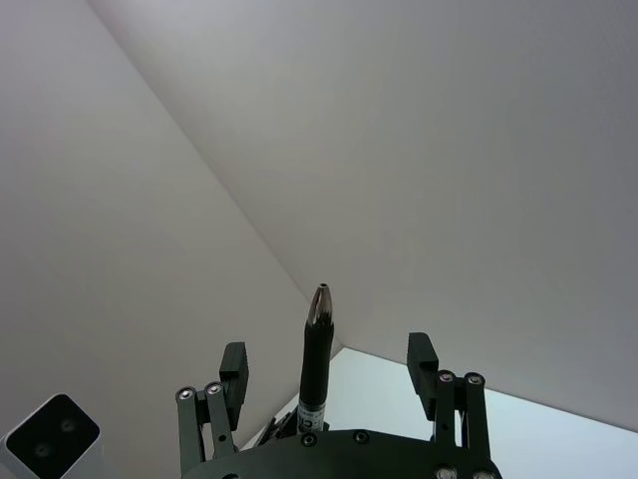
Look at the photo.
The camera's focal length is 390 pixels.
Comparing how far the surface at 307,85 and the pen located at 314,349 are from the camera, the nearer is the pen located at 314,349.
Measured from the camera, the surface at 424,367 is 155 millimeters away.
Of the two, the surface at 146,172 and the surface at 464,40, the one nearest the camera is the surface at 464,40.
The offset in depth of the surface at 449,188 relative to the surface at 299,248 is -383 millimeters.
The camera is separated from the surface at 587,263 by 305 millimeters.
